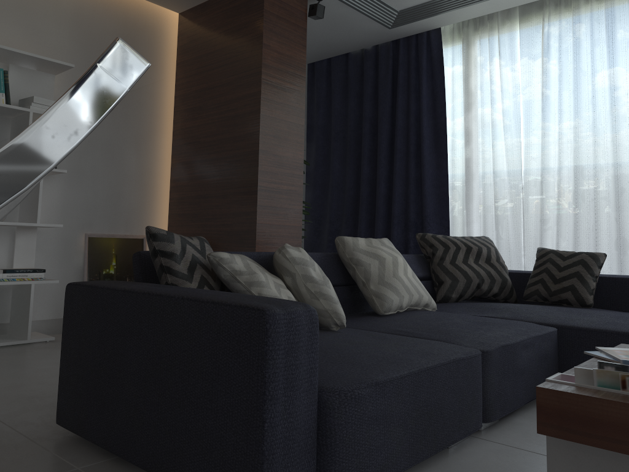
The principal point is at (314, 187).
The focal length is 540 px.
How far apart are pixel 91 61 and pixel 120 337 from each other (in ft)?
9.98

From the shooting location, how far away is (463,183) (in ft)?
15.0

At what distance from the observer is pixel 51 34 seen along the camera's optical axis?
385cm

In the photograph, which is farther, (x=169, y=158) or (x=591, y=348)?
(x=169, y=158)

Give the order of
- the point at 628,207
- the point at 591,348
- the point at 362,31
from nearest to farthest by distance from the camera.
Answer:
1. the point at 591,348
2. the point at 628,207
3. the point at 362,31

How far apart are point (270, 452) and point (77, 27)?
371cm

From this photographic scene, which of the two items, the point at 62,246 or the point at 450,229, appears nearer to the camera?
the point at 62,246

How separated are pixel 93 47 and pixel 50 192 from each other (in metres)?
1.14

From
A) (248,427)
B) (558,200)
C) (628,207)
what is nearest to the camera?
(248,427)

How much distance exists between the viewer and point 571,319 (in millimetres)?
2600

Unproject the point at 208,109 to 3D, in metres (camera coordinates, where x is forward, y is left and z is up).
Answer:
(4.14, 0.81, 0.60)

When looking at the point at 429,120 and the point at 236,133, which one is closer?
the point at 236,133

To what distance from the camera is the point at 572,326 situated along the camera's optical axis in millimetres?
2509

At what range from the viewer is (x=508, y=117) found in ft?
14.2

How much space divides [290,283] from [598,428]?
1.19 m

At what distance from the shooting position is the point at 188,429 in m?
1.34

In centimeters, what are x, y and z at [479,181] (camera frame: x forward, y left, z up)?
(449, -136, 5)

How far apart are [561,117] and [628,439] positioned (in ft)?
11.1

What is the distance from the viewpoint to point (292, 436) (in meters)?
1.22

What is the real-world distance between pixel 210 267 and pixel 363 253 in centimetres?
98

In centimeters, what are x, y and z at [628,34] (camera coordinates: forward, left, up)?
(384, -223, 108)

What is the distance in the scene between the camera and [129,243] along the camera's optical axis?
421cm

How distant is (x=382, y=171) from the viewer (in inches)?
195
